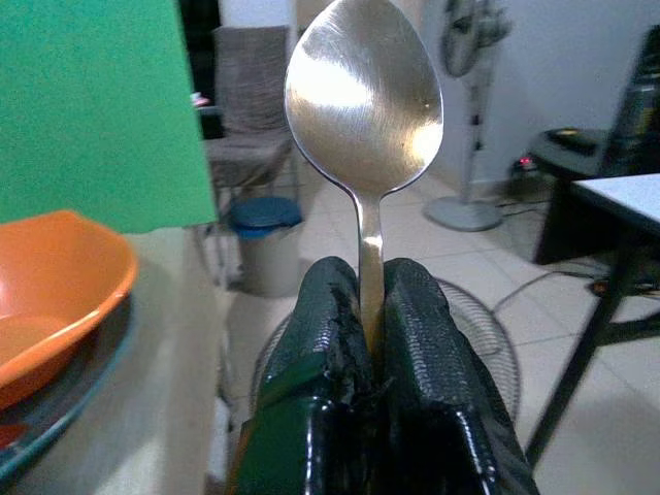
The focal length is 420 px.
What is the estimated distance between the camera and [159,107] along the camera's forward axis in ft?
1.227

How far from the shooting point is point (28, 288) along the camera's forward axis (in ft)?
0.942

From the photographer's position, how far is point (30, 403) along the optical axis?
20.5cm

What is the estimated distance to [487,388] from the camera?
2.39 inches

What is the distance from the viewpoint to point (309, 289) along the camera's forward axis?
85mm

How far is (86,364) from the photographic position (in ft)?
0.746

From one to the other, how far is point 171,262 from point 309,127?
0.303 meters

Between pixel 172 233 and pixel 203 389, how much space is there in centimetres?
16.8

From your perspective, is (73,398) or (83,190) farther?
(83,190)

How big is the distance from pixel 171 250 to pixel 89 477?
227mm

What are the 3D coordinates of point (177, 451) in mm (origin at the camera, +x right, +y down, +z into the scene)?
(-90, 120, 244)

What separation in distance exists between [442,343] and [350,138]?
71 millimetres

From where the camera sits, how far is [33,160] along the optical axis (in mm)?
369

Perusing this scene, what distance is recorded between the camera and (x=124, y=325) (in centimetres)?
25.5

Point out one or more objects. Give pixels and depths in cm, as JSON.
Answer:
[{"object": "spoon", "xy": [363, 93], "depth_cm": 12.0}]

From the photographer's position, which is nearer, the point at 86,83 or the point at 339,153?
the point at 339,153

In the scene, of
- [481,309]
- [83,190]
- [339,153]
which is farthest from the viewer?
[481,309]

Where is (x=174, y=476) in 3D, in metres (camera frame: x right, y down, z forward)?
(-0.087, 0.128, 0.231)
